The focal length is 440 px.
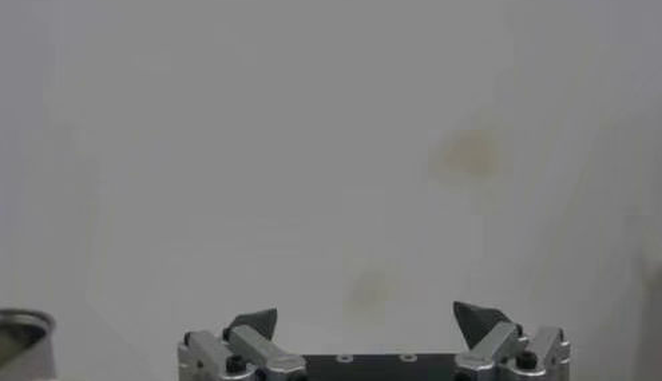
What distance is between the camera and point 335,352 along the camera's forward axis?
607 mm

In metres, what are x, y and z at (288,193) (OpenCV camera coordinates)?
(-0.057, 0.004, 0.599)

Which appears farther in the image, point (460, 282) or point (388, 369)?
point (460, 282)

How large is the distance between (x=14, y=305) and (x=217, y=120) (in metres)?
0.399

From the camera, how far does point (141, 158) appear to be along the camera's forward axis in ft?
1.995

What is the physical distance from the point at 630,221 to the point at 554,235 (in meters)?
0.105

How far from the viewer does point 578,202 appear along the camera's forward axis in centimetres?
57.9

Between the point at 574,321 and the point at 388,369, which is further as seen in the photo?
the point at 574,321

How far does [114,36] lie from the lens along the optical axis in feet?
1.974

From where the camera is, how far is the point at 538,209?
0.582 meters

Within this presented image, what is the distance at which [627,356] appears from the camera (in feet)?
1.919

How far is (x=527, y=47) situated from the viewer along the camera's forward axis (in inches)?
22.54

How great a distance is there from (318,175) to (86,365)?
43.5 centimetres

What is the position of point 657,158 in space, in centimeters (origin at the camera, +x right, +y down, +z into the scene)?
(43.5, -4.3, 57.1)

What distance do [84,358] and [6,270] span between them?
167 millimetres

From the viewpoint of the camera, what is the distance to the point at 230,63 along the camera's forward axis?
0.594m

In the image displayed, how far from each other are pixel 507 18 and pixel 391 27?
15.1 cm

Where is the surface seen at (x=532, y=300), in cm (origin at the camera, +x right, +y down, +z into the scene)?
(27.8, 15.1, 58.8)

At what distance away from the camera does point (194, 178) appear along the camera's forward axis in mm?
605

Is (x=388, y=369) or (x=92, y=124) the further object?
(x=92, y=124)

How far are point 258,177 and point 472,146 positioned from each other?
289 millimetres
